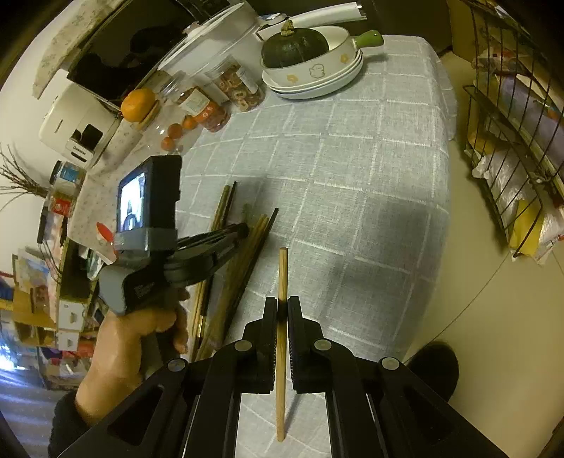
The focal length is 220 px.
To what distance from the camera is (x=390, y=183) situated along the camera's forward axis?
0.656 ft

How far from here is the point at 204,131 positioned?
0.400 metres

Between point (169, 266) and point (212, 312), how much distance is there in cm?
16.0

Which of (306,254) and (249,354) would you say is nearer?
(249,354)

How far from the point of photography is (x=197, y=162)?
14.75 inches

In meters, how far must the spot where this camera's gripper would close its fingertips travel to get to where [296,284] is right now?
0.097

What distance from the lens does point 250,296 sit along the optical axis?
0.249m

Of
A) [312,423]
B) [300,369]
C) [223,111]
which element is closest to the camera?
[300,369]

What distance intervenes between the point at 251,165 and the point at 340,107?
6.13 inches

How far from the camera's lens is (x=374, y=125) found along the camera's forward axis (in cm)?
22.0

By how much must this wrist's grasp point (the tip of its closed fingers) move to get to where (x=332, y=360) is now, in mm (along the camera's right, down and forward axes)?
(16, 2, -63)

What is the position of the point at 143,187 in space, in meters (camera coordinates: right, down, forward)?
(-0.100, -0.043, 0.128)

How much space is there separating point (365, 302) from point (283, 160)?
0.202 metres

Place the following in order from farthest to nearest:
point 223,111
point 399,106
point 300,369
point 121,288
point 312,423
point 223,111 → point 399,106 → point 312,423 → point 121,288 → point 300,369

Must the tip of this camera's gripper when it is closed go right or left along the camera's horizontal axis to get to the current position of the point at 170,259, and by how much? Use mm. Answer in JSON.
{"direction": "left", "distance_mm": 80}

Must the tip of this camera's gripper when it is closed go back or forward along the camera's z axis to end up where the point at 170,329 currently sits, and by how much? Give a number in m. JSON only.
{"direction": "forward", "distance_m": 0.028}

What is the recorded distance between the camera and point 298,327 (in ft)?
0.270

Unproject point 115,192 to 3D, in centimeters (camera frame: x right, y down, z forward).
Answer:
(-59.9, -19.8, 58.6)

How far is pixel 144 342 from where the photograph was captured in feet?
0.446

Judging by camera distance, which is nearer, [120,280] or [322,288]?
[120,280]

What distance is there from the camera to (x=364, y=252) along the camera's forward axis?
7.87 inches

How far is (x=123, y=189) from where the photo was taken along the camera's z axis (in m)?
0.152

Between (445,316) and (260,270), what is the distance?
377 mm

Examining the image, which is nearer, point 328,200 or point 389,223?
point 389,223

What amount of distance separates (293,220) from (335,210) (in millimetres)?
50

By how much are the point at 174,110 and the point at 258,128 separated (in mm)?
221

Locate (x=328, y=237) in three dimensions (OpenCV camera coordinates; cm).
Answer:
(4.6, -1.0, 22.1)
